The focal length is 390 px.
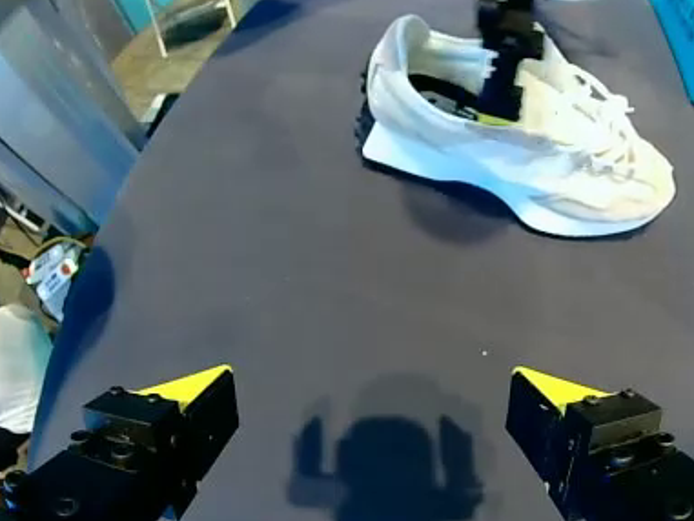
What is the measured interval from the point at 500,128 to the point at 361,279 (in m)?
0.15

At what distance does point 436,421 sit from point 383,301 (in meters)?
0.10

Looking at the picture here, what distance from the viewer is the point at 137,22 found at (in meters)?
1.86

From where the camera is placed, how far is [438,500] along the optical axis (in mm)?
231

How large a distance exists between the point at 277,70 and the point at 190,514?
464mm

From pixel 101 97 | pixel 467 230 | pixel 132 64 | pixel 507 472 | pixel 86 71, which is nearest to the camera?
pixel 507 472

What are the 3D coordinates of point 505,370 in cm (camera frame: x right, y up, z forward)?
(11.5, -8.3, 25.7)

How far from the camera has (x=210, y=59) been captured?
17.30 inches

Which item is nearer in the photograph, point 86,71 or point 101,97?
point 86,71

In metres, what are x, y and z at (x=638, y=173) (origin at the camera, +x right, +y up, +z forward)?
(0.242, 0.069, 0.246)

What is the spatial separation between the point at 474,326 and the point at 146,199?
341 millimetres

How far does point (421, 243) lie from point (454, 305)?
0.06 meters

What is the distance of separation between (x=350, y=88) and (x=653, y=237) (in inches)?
13.42

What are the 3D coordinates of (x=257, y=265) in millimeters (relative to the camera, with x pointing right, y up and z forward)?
(-75, -4, 318)

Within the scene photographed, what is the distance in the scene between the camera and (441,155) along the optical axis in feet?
0.93

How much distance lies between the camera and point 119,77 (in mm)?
1742

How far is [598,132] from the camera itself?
0.23m

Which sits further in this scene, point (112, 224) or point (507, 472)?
point (112, 224)

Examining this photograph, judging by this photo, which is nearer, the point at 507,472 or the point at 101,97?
the point at 507,472

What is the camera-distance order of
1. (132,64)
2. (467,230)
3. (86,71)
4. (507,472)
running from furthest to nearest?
(132,64) → (86,71) → (467,230) → (507,472)

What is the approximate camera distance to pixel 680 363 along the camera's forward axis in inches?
8.88

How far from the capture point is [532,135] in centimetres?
23.7

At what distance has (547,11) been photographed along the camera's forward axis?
396 mm
